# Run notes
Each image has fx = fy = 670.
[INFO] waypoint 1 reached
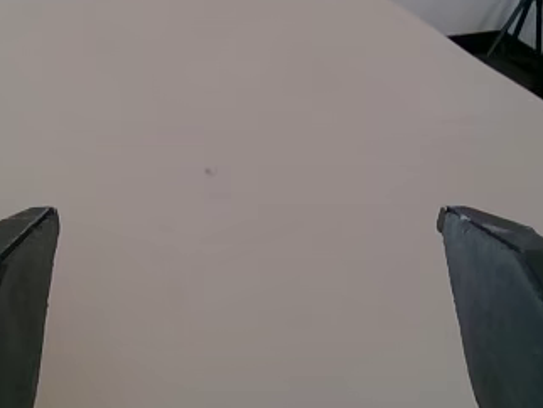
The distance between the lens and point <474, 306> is 11 centimetres.
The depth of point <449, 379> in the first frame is 21 centimetres.
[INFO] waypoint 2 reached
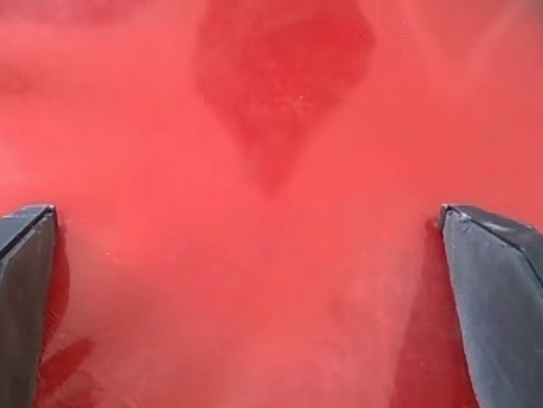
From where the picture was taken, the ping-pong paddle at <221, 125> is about 13 centimetres away.
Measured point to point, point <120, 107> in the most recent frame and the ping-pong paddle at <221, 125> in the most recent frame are 2 centimetres apart.
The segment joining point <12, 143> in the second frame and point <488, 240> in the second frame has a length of 9 centimetres.
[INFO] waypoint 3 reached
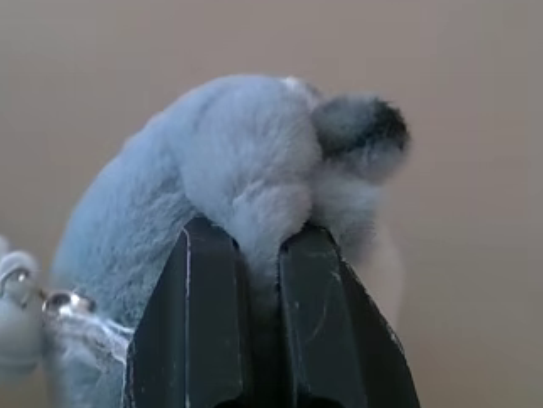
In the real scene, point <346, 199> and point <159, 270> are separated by 3 centimetres, point to point.
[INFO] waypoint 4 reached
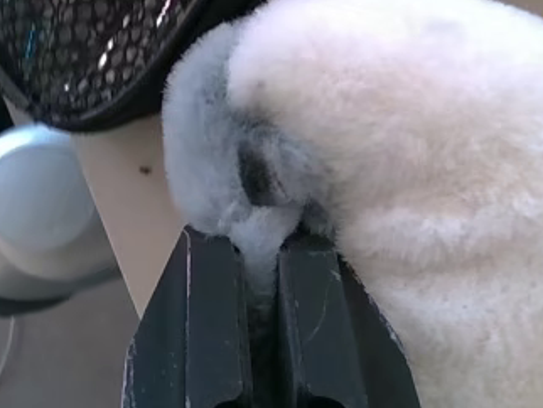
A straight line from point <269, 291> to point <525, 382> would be 4 centimetres long.
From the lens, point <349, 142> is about 10 centimetres away.
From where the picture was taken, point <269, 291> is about 10 centimetres away.
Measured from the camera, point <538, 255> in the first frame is 10 centimetres away.
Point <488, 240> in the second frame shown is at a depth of 11 centimetres.
